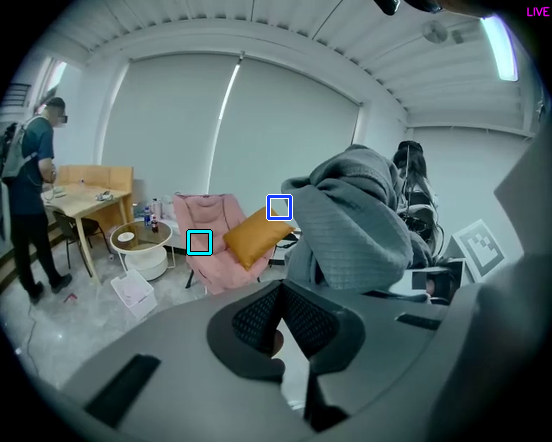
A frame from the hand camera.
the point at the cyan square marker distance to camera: 81.1 centimetres
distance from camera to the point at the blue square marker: 173.5 centimetres
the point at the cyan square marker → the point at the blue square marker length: 113.0 centimetres
